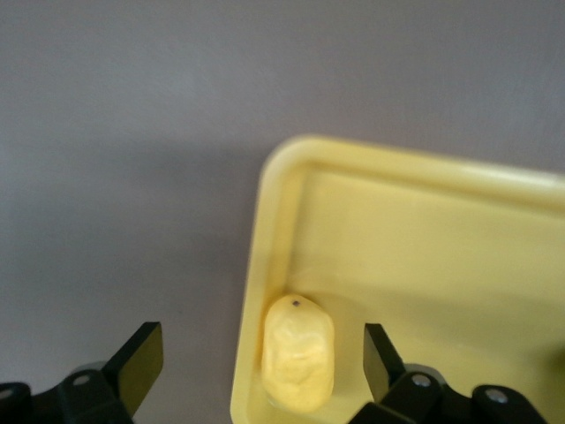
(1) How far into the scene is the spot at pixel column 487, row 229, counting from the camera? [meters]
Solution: 0.243 m.
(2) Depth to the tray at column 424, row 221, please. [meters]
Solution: 0.255 m.
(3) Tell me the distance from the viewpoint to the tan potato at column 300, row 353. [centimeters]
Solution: 25.4 cm.
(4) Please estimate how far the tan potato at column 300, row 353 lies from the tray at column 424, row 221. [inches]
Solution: 5.3 in.
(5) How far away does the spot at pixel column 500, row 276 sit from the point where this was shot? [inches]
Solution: 9.7 in.
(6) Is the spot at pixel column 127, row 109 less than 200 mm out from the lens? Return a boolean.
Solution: False
